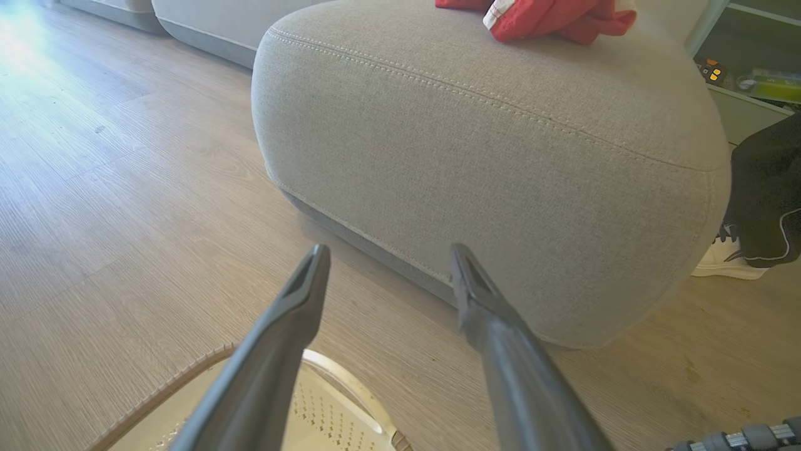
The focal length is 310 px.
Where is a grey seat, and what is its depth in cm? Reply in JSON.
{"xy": [500, 156], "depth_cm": 27.2}
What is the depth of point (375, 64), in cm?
31.7
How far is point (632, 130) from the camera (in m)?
0.239
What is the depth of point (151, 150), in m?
0.729
